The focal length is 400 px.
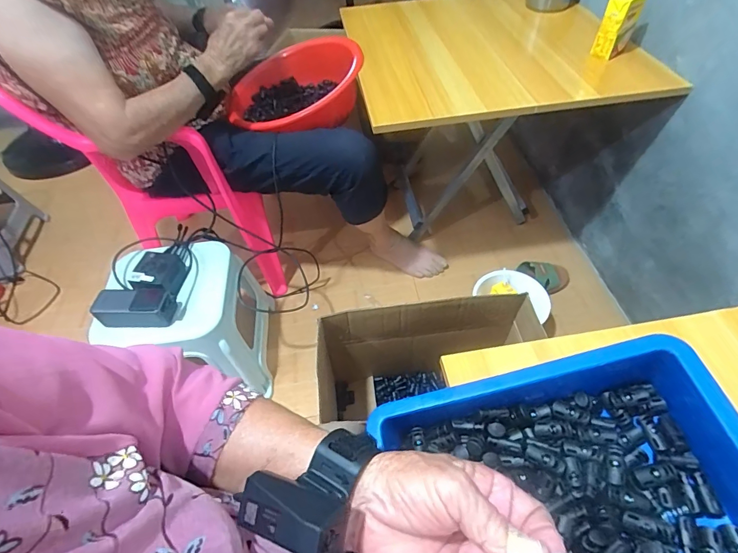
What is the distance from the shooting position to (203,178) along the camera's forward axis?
33.75 inches

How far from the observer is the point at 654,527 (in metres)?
0.263

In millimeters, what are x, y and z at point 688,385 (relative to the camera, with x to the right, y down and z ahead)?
(244, 83, 303)

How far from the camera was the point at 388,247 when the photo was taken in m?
1.144

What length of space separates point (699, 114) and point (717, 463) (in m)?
0.730

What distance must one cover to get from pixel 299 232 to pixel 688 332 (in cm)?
104.5

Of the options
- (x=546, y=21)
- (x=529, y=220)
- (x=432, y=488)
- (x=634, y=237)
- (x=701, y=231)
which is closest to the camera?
(x=432, y=488)

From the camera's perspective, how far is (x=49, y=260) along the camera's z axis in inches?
53.55

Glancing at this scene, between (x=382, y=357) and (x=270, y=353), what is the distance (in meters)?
0.333

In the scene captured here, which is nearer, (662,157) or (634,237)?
(662,157)

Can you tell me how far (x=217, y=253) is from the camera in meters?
0.864

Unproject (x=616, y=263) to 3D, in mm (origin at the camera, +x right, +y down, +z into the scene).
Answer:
(630, -32, 1009)

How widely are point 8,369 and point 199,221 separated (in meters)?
0.769

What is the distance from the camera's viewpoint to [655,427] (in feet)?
1.005

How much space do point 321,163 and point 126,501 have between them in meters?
0.660

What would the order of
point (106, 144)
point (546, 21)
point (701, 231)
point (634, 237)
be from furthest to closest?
point (546, 21) → point (634, 237) → point (701, 231) → point (106, 144)

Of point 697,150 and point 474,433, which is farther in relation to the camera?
point 697,150

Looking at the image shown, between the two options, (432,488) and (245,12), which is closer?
(432,488)

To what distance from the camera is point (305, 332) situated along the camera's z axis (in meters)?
1.034

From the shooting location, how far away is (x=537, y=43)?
1.066 metres

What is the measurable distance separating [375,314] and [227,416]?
42.1 centimetres

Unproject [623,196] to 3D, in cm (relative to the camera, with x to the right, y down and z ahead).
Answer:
(61.7, -19.5, 96.0)

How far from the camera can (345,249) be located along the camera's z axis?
1.222 meters
